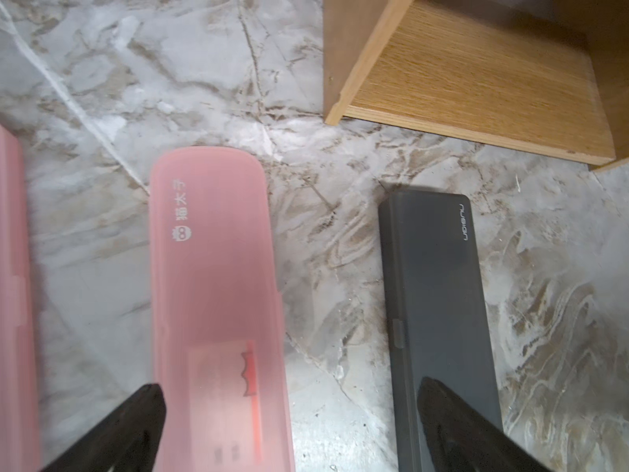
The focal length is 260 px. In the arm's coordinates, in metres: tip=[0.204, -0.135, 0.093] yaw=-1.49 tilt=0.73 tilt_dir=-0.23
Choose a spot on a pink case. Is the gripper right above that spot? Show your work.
Pink case: at (216, 297)
Going straight down, the gripper lands at: (262, 359)
Error right in the picture ≈ -0.028 m
Error up in the picture ≈ 0.034 m
Picture right, in the arm's axes = (cos(yaw), sin(yaw)) = (cos(-1.49), sin(-1.49)) = (0.081, -0.997)
Picture up, in the arm's axes = (-sin(yaw), cos(yaw)) = (0.997, 0.081)
Move = error right × picture right + error up × picture up = -0.028 × (0.081, -0.997) + 0.034 × (0.997, 0.081) = (0.032, 0.031) m
Goal = tip + move = (0.204, -0.135) + (0.032, 0.031) = (0.236, -0.104) m
Distance to move = √(0.032² + 0.031²) = 0.045 m
Lined up (within 0.02 m)? 0.045 ≥ 0.02, so no
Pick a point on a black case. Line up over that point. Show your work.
Black case: at (438, 335)
Going straight down, the gripper lands at: (262, 359)
Error right in the picture ≈ 0.120 m
Error up in the picture ≈ 0.011 m
Picture right, in the arm's axes = (cos(yaw), sin(yaw)) = (cos(-1.49), sin(-1.49)) = (0.081, -0.997)
Picture up, in the arm's axes = (-sin(yaw), cos(yaw)) = (0.997, 0.081)
Move = error right × picture right + error up × picture up = 0.120 × (0.081, -0.997) + 0.011 × (0.997, 0.081) = (0.021, -0.119) m
Goal = tip + move = (0.204, -0.135) + (0.021, -0.119) = (0.225, -0.254) m
Distance to move = √(0.021² + (-0.119)²) = 0.121 m
Already lined up (within 0.02 m)? 0.121 ≥ 0.02, so no
